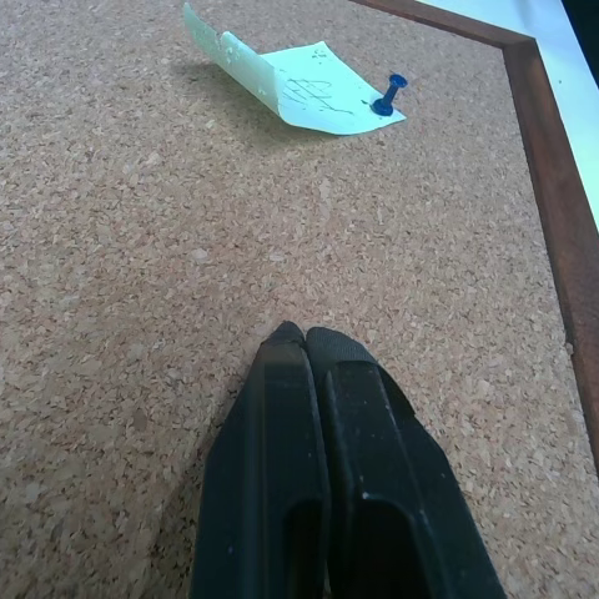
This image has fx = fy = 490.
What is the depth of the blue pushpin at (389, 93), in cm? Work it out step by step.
Physical span ≈ 1.4 cm
Edge pixels: (379, 113), (400, 75)
Span in the image = √((400 − 379)² + (113 − 75)²) = 43 px
Distance from the camera = focal length × physical span / span in the image = 490 × 1.4 / 43 = 16.0 cm
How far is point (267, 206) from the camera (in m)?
0.13
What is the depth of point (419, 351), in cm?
11.3
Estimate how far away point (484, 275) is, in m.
0.13
